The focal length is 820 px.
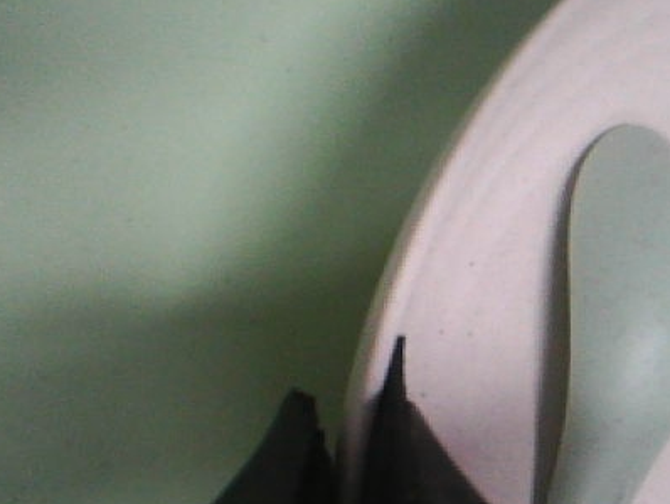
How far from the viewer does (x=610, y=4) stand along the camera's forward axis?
0.508 feet

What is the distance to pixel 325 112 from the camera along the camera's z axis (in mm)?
169

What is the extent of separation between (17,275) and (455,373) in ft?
0.260

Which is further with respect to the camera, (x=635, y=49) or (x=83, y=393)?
(x=635, y=49)

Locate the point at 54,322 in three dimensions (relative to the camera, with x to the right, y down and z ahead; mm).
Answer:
(-47, 12, 140)

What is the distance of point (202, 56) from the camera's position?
0.518ft

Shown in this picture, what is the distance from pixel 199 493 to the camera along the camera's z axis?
14.8 centimetres

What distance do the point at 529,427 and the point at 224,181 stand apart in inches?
3.07

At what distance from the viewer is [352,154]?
17.1cm

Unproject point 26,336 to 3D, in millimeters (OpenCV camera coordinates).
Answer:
(-51, 14, 138)

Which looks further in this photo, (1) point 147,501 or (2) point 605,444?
(2) point 605,444

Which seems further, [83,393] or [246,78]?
[246,78]

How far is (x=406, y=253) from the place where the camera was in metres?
0.126

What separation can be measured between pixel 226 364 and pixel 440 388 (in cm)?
4.0

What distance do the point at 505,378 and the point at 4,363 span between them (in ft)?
0.300

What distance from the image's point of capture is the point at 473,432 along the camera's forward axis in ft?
0.521

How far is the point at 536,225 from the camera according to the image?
16.3 cm

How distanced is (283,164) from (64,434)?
0.209ft

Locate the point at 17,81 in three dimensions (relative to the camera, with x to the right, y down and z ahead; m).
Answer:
(-0.053, -0.028, 0.142)

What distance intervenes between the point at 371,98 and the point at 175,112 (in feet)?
0.140

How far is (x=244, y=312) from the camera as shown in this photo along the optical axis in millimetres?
156
